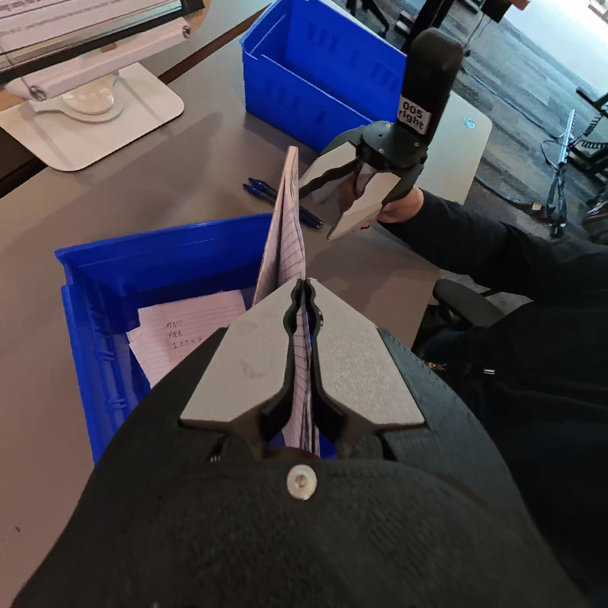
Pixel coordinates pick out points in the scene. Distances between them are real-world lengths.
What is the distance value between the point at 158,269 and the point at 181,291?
1.87 inches

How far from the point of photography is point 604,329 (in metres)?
0.351

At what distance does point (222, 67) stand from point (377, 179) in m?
0.442

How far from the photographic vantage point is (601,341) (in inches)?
13.66

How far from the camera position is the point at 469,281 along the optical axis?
146.7cm

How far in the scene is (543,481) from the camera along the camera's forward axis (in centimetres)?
32.2

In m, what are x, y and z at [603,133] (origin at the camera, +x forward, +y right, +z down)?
(2.600, 3.055, -1.735)

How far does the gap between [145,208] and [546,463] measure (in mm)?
634

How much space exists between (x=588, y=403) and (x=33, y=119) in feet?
2.723

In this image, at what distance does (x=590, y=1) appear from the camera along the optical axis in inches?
134.31

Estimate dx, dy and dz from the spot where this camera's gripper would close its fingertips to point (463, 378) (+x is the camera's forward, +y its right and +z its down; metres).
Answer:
(0.298, 0.282, 0.146)

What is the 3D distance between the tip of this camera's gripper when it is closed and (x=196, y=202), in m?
0.316

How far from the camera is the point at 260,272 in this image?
0.509 feet

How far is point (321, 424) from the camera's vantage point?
7.7 cm

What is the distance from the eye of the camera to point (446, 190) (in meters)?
0.549

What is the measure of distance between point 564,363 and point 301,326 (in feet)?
1.445

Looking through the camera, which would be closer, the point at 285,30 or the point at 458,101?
the point at 285,30

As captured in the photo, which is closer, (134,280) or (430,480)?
(430,480)

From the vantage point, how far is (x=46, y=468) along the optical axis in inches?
10.14

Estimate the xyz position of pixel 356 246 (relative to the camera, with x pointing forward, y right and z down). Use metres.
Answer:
(0.442, 0.091, -0.100)

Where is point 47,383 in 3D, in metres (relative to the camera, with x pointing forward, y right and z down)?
(0.277, -0.279, 0.087)

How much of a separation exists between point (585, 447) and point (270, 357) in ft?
1.449

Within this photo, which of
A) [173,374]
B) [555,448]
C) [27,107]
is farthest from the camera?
[27,107]

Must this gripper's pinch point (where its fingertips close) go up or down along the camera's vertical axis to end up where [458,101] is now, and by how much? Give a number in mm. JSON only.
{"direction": "up", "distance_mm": 511}

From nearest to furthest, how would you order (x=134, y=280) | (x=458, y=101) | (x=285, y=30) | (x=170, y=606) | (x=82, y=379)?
1. (x=170, y=606)
2. (x=82, y=379)
3. (x=134, y=280)
4. (x=285, y=30)
5. (x=458, y=101)

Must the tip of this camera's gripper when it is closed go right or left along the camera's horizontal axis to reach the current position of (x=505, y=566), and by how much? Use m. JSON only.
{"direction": "right", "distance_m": 0.032}

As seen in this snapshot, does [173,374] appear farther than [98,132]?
No
